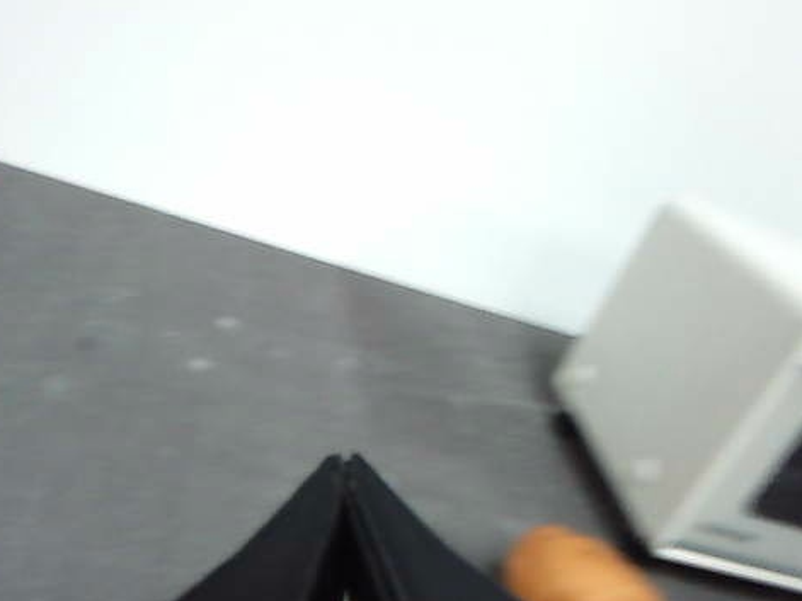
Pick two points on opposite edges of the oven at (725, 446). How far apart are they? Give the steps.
Real size ≈ 22.4 cm
Endpoints: (696, 566), (777, 241)
Size in pixels = √((777 - 696)² + (566 - 241)²) = 335 px
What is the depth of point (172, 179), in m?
0.731
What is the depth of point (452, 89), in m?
0.715
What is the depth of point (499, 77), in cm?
71.4
